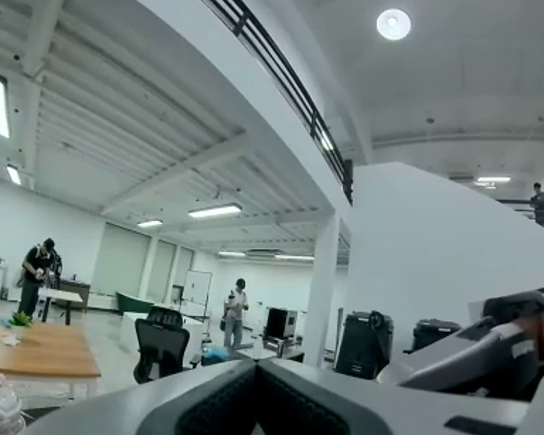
1. depth from camera for the point at (449, 323)
1.93 metres.
2. For the point at (140, 221) and the point at (101, 99), whose distance to the camera is larger?
The point at (140, 221).
3. How far does the camera sit from the point at (361, 162)?
5.86 metres.
4. How far from the camera would you say the point at (235, 152) is?
2.20 metres.
5. From the camera's point of view, is the point at (118, 360) or the point at (85, 362) farther away?
The point at (118, 360).
